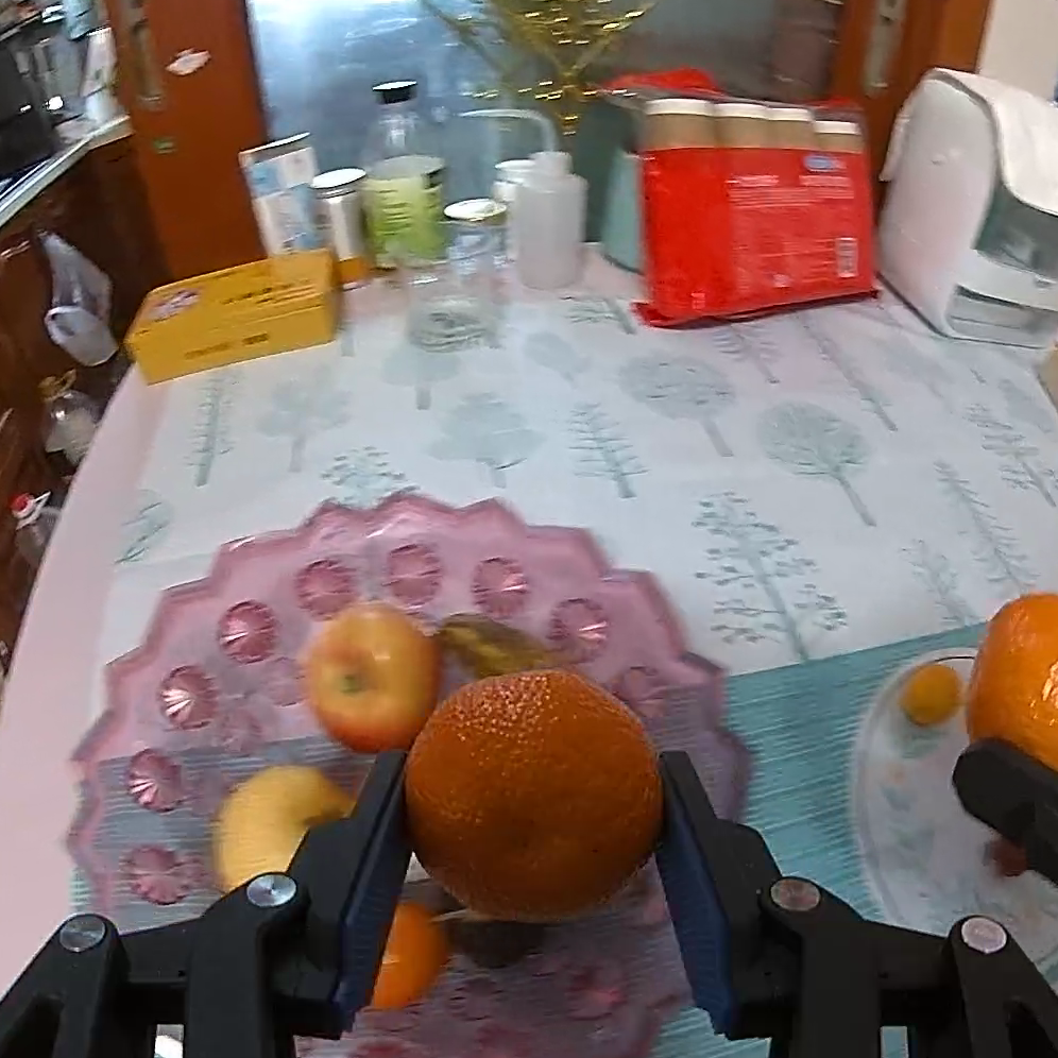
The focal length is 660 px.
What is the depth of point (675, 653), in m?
0.263
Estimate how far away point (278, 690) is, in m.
0.298
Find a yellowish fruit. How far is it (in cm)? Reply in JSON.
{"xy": [273, 825], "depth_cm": 21.8}
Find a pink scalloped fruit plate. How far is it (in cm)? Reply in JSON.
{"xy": [273, 618], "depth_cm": 29.8}
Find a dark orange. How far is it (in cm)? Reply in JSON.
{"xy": [533, 796], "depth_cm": 9.4}
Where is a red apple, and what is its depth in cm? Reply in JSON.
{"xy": [371, 677], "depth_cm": 25.7}
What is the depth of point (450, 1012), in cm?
21.5
